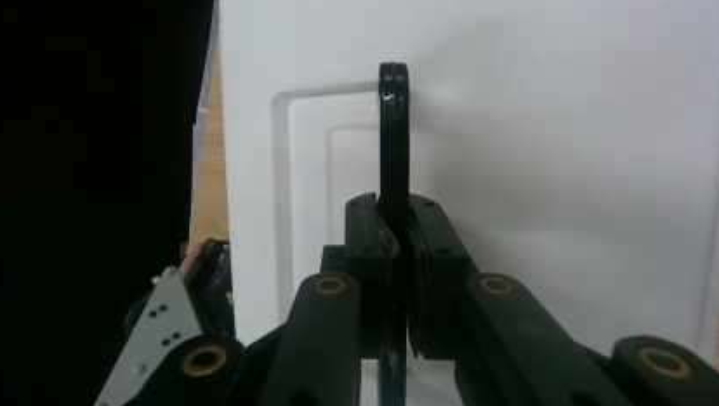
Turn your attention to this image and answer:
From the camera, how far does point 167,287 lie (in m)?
0.254

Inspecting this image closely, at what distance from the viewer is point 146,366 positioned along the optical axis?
0.216m

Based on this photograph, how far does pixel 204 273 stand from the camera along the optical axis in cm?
29.6

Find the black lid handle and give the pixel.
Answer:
(391, 132)

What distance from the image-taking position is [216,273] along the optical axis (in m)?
0.300
